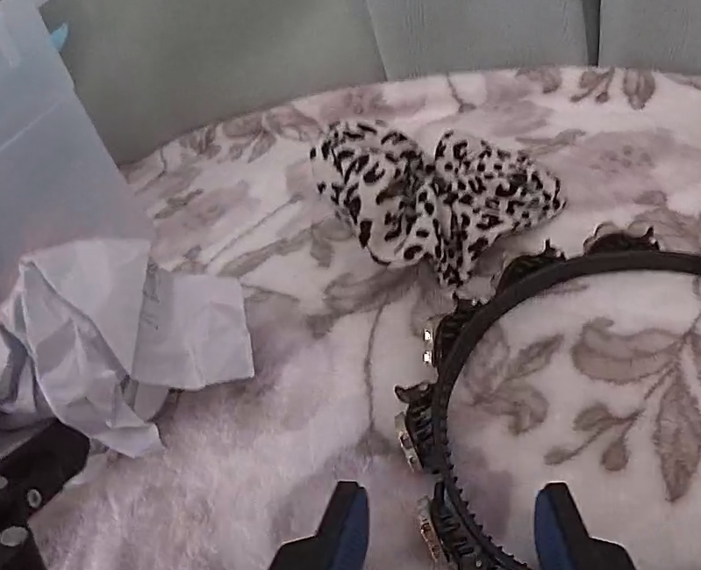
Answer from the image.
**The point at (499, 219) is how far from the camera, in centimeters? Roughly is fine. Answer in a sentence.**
The camera sees the point at (499, 219) at a depth of 18 cm.

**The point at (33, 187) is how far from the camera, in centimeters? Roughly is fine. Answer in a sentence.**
The camera sees the point at (33, 187) at a depth of 22 cm.

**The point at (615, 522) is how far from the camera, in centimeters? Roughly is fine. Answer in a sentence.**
The camera sees the point at (615, 522) at a depth of 11 cm.

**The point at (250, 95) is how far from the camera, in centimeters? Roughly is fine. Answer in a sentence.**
The camera sees the point at (250, 95) at a depth of 34 cm.

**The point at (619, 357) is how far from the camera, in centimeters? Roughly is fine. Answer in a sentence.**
The camera sees the point at (619, 357) at a depth of 14 cm.

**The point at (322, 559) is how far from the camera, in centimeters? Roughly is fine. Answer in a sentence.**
The camera sees the point at (322, 559) at a depth of 9 cm.

